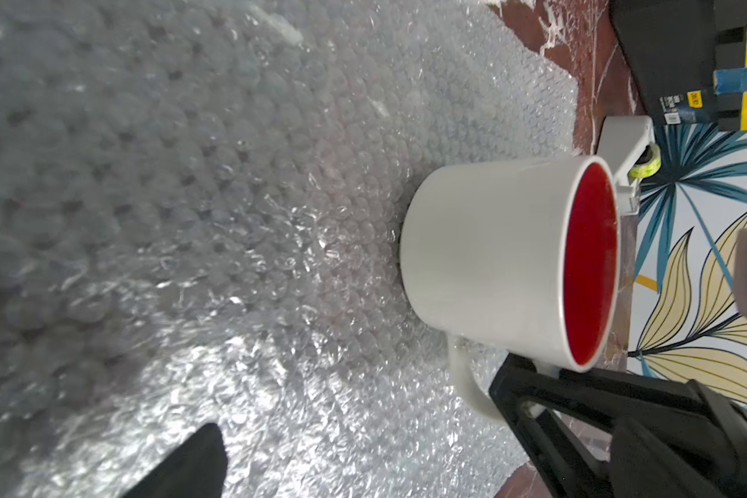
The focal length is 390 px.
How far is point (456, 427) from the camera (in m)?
0.241
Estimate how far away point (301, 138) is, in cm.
14.8
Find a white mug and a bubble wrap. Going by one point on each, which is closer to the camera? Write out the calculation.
White mug: at (509, 240), depth ≈ 15.0 cm
Bubble wrap: at (181, 69), depth ≈ 11.5 cm
Comparison: 11.5 < 15.0
Answer: bubble wrap
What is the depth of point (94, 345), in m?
0.101
